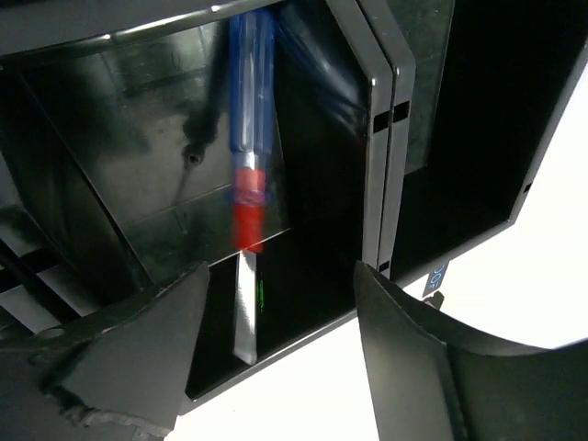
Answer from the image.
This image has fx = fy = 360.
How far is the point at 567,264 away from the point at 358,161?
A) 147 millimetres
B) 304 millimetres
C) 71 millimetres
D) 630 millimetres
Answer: B) 304 millimetres
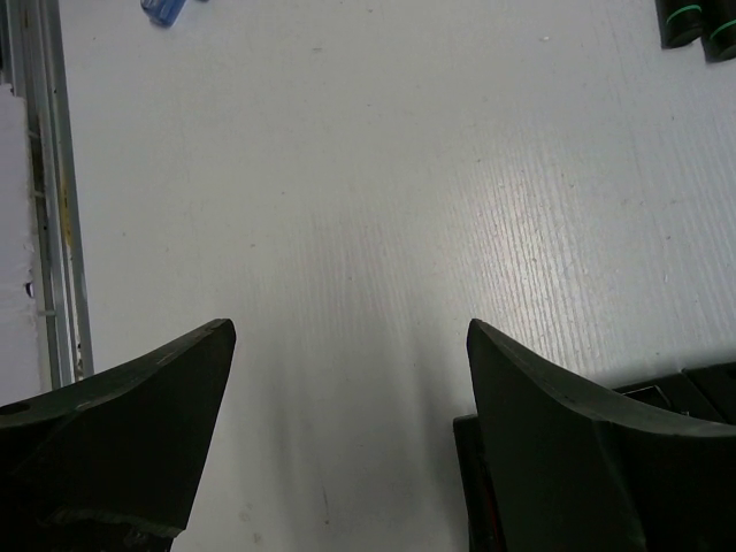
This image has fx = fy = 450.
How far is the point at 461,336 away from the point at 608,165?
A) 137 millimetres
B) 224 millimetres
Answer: A) 137 millimetres
